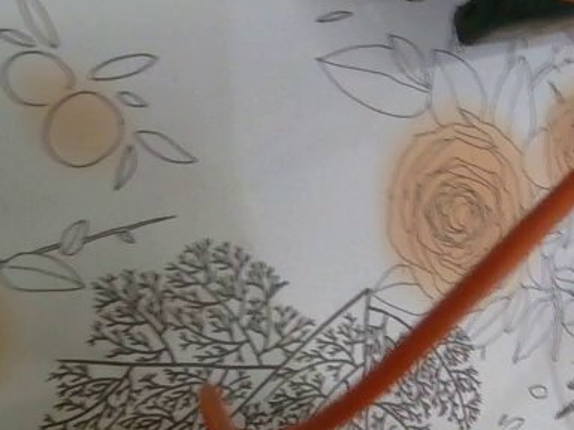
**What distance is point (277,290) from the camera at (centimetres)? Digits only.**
10.7

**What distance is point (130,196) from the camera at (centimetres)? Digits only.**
9.9

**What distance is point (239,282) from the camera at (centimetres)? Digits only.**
10.5

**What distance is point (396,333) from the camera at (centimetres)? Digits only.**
11.7

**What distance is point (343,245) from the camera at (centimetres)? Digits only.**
11.3

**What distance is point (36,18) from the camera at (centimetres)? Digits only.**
9.5

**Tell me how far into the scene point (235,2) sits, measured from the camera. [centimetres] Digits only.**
10.8

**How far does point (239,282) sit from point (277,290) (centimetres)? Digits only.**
0.7

